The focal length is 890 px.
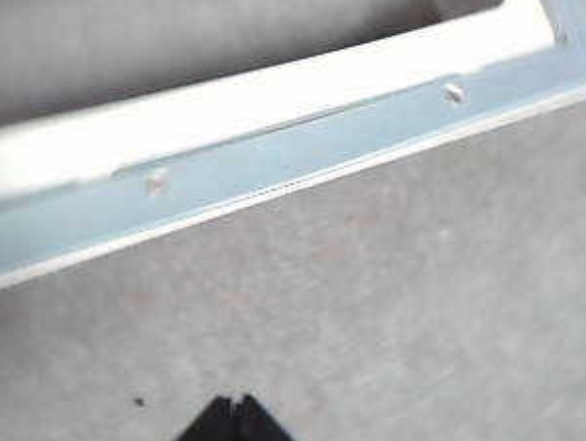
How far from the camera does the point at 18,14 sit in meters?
0.290

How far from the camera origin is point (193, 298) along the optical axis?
0.296 m

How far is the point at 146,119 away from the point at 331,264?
100mm

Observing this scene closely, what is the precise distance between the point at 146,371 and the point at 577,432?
184mm

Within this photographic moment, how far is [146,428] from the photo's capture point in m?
0.276

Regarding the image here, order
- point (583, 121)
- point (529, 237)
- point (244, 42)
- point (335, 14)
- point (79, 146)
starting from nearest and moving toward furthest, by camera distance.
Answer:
point (79, 146) → point (244, 42) → point (335, 14) → point (529, 237) → point (583, 121)

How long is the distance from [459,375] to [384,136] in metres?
0.103

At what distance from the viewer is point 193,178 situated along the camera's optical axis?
0.259 metres

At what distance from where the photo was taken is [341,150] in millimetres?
287

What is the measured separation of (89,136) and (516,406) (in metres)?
0.202

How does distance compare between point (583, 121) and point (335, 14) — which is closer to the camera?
point (335, 14)

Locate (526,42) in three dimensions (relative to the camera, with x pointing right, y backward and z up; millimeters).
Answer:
(86, -341, 66)

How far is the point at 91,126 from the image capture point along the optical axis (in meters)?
0.249

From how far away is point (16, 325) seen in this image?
0.869 feet

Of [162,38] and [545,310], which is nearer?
[162,38]

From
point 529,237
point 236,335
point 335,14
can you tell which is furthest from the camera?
point 529,237

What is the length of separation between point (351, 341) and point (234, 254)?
0.177ft

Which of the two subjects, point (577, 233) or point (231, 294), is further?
point (577, 233)

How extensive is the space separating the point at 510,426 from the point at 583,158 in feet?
0.420

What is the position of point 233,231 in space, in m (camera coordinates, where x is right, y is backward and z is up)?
(-0.021, -0.309, -0.004)

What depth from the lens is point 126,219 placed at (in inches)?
9.68

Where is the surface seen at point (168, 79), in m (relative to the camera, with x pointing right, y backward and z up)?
(-0.044, -0.311, 0.049)

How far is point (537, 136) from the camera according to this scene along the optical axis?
39.4cm
